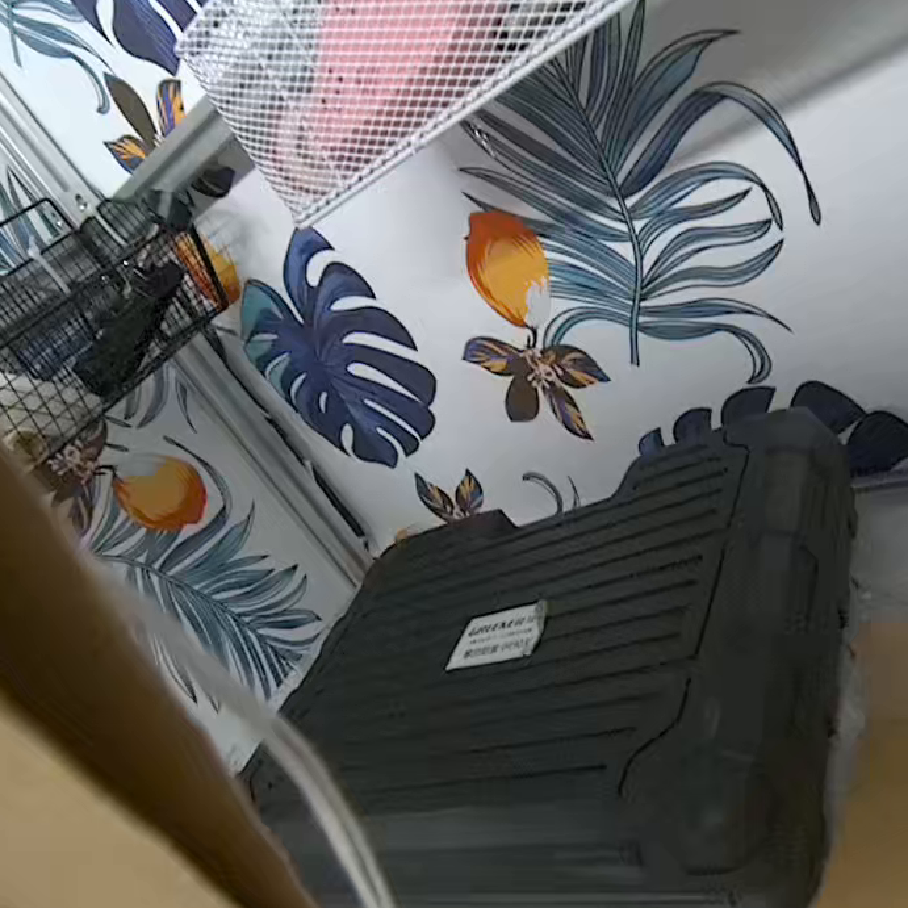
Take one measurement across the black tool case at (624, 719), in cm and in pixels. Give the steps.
Real size ~ 25.3 cm
Edge pixels: (357, 813), (840, 644)
Apparent size = sqrt((840 - 357)**2 + (813 - 644)**2) = 512 px
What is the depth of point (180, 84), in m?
0.66
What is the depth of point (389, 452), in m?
0.85
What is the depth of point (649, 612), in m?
0.44
